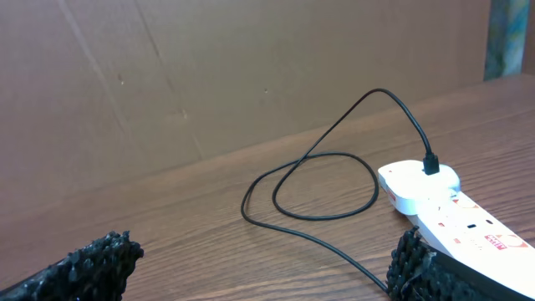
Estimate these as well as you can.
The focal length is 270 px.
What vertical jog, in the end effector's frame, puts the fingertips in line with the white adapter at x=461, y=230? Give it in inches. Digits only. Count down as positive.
+4.1

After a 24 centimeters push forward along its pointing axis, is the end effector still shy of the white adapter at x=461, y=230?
no

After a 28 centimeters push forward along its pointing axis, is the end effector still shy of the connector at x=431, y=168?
no

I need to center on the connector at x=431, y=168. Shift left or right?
right

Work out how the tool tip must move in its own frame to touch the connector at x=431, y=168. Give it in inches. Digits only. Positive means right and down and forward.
[+7.1, +2.8, +7.4]

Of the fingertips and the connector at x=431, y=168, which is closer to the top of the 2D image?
the connector at x=431, y=168

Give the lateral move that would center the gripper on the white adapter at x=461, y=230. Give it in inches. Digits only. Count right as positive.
+7.3

